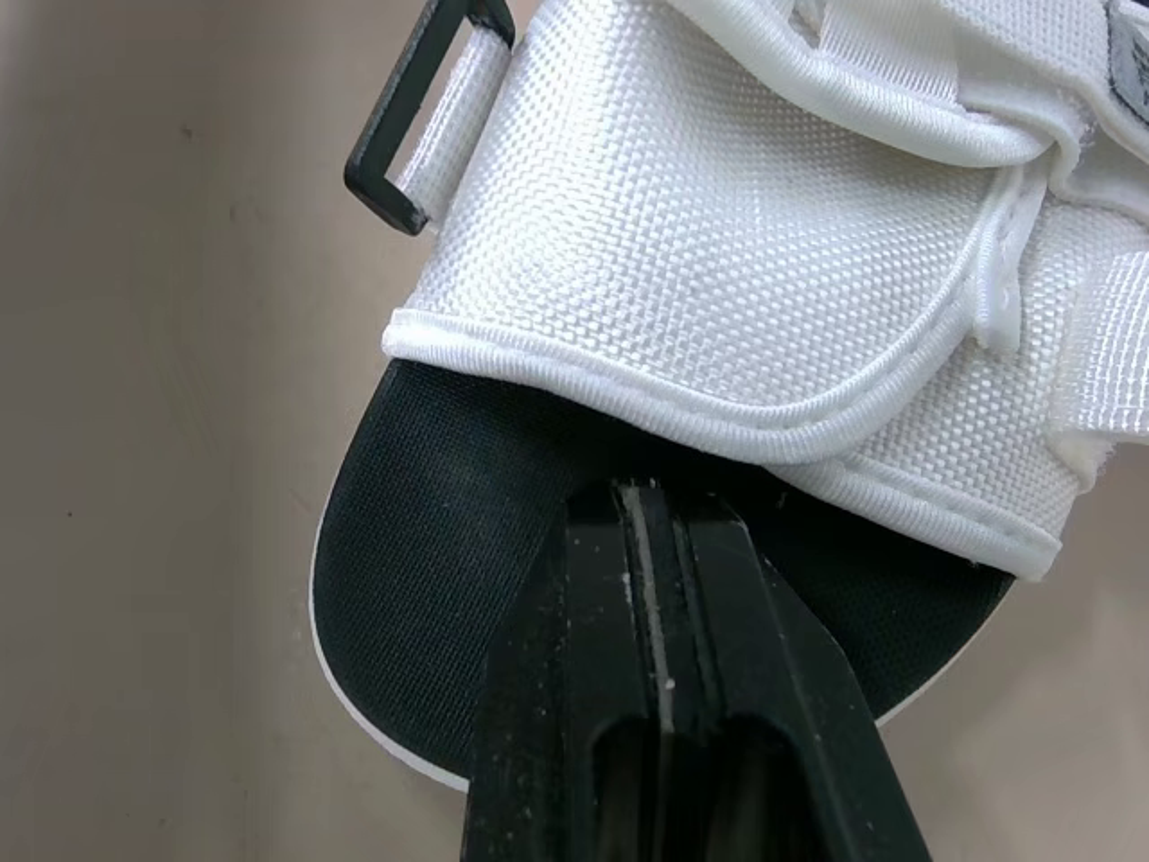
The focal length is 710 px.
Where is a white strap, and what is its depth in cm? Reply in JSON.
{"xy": [428, 180], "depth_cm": 8.4}
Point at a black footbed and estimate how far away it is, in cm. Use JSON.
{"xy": [460, 466], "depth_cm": 9.2}
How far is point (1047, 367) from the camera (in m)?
0.088
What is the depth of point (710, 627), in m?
0.063
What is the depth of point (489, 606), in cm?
8.9
